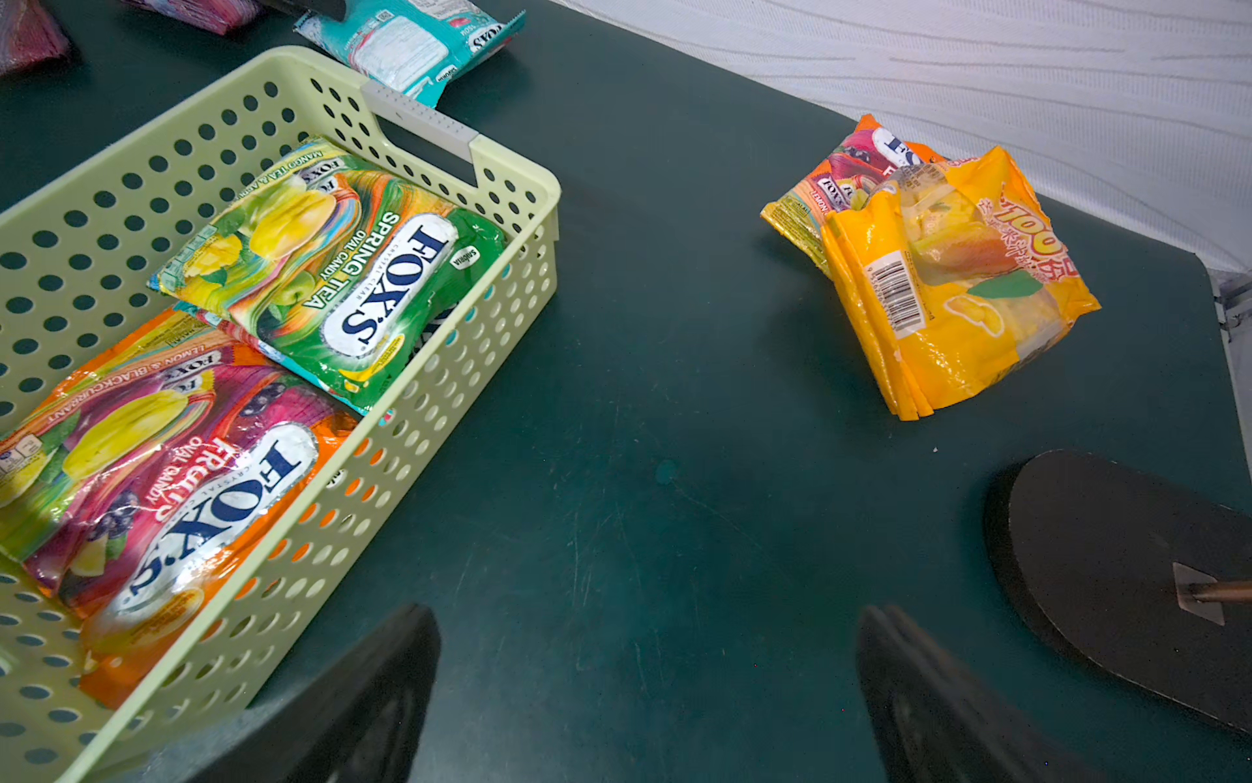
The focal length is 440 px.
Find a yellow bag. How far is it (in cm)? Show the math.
Pixel: (962, 289)
Edges: (892, 178), (1004, 374)
Size in the image = √((1004 − 892)² + (374 − 178)²) = 226 px
Actual size ≈ 13.9 cm
Depth = focal length × actual size / size in the image = 440 × 13.9 / 226 = 27.1 cm
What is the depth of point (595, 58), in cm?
44.9
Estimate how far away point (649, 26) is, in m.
0.47
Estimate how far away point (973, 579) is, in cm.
27.0
